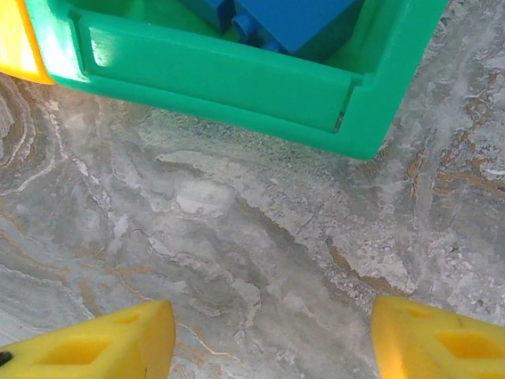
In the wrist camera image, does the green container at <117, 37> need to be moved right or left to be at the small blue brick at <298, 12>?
right
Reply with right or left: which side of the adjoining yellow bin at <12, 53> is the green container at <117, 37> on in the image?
right
